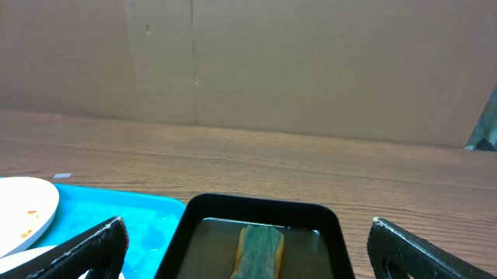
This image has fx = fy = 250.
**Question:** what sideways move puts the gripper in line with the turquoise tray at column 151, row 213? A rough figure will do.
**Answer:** left by 5 inches

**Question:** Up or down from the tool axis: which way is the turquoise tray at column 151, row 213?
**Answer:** down

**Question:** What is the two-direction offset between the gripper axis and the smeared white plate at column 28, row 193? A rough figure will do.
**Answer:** left by 12 inches; down by 6 inches

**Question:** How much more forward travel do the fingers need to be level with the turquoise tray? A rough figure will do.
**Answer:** around 8 inches

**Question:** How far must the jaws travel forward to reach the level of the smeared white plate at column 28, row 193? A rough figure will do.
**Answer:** around 9 inches

